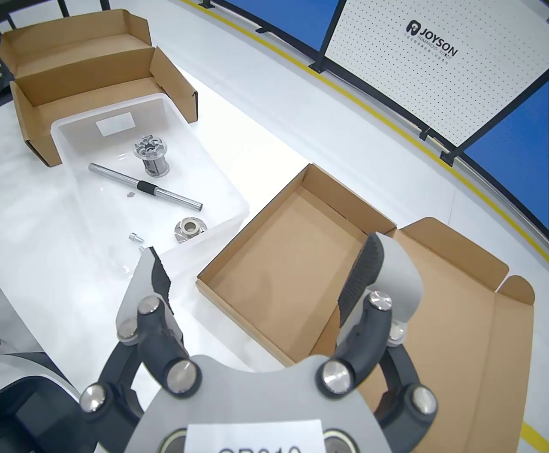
Q1. Tell me the distance from the viewpoint to the rod at (143,186). (Unit: cm) Tell me briefly.
A1. 36.5 centimeters.

Q2. Tell me the distance from the viewpoint to the hub at (153,157). (Unit: cm) Tell me briefly.
A2. 35.9 centimeters.

Q3. Tell me the distance from the viewpoint to the flange at (189,227). (Unit: cm) Tell me briefly.
A3. 35.0 centimeters.

Q4. Tell me the distance from the viewpoint to the point at (143,237). (Unit: cm) Tell me briefly.
A4. 33.6 centimeters.

Q5. Tell me the distance from the viewpoint to the point at (426,71). (Unit: cm) Tell me briefly.
A5. 102.4 centimeters.

Q6. Tell me the distance from the viewpoint to the point at (136,56). (Unit: cm) Tell me briefly.
A6. 49.0 centimeters.

